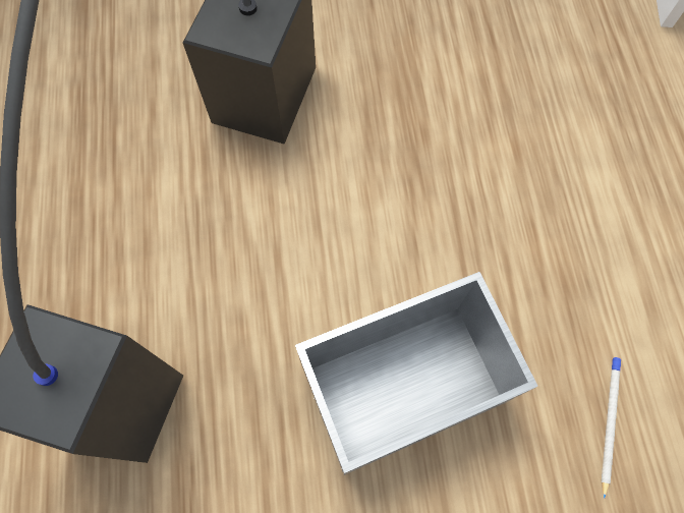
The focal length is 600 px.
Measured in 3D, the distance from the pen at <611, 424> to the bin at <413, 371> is 7.1 inches.
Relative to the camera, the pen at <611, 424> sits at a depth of 20.4 inches.
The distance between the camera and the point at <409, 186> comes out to 24.0 inches.
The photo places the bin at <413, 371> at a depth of 21.2 inches.
